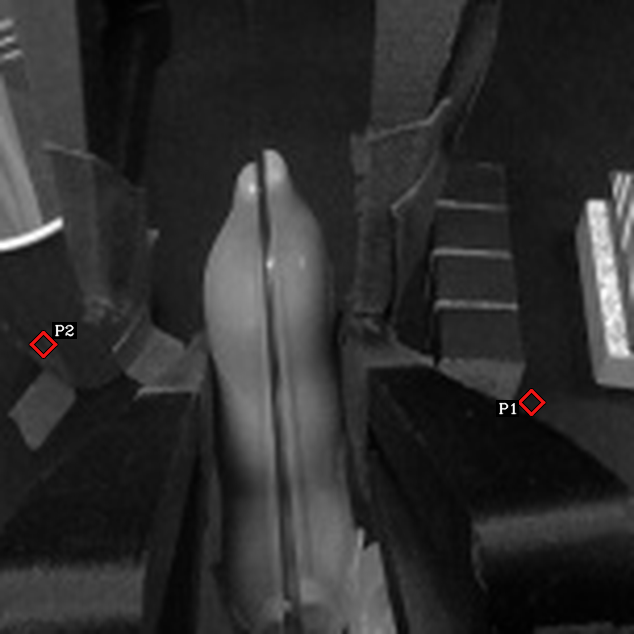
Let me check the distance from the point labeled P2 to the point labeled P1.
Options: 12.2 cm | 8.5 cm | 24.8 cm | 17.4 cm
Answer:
24.8 cm
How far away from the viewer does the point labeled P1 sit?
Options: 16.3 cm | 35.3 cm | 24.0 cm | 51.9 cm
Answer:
35.3 cm
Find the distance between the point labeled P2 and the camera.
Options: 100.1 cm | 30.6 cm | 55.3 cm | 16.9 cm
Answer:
30.6 cm
